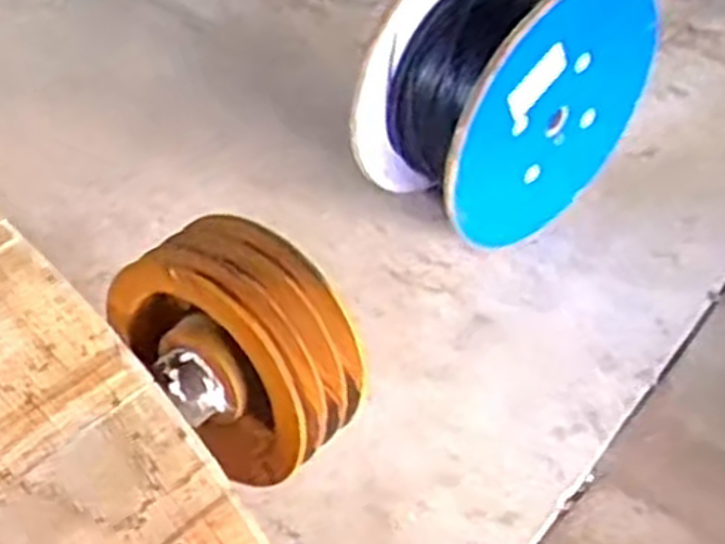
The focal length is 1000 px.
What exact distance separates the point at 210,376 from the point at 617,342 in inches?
36.06

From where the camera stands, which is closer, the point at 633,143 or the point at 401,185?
the point at 401,185

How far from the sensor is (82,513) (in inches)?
14.61

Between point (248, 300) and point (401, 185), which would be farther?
point (401, 185)

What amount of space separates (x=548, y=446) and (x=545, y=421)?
2.25 inches

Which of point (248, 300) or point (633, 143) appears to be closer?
point (248, 300)

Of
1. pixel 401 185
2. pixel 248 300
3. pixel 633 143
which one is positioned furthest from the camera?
pixel 633 143

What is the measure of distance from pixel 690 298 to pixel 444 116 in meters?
0.453

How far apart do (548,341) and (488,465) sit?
298 millimetres

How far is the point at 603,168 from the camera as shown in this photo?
1.737 meters

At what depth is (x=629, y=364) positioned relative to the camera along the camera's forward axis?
59.41 inches

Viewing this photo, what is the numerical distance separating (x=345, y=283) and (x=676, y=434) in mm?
503

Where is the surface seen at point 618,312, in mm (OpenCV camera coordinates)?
(371, 67, 1597)

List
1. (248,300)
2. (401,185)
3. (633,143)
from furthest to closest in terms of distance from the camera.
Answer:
(633,143) > (401,185) > (248,300)

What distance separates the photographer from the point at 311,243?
1.597 m

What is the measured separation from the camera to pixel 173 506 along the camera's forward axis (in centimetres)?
39.3

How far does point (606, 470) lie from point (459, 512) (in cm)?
19.3

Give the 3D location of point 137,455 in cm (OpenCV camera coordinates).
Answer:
(-9.2, 7.5, 39.4)

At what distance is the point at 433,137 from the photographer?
1.561 meters

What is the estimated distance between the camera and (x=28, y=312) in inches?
15.66

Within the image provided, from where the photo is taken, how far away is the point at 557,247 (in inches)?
65.79

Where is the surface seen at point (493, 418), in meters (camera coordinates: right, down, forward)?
(0.169, 0.198, 1.381)

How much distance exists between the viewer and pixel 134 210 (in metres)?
1.641
